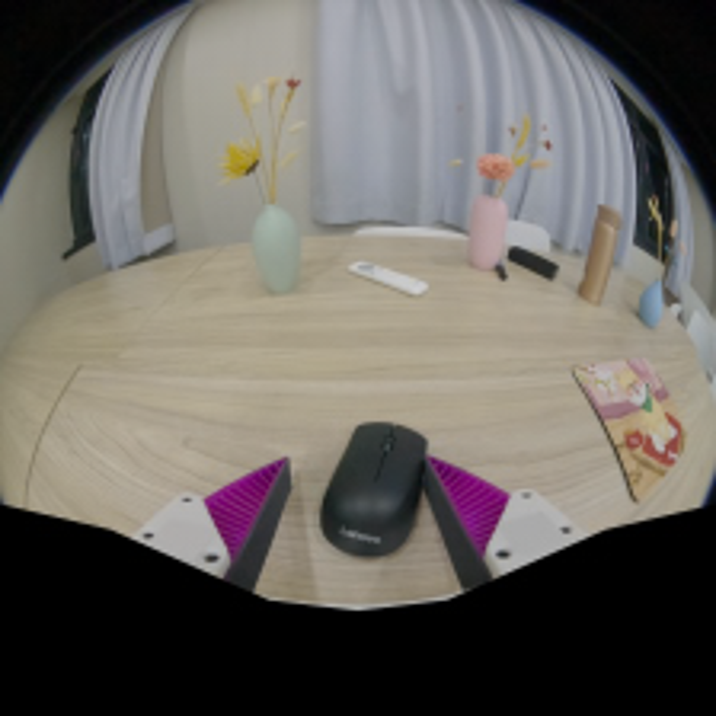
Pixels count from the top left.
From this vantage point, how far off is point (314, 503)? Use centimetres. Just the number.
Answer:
17.7
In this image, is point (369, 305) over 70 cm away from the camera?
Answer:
no
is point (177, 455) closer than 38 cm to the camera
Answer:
yes
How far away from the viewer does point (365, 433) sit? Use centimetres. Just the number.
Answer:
18.3
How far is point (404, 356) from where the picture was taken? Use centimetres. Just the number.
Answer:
29.9
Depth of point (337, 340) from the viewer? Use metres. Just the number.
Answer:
0.321
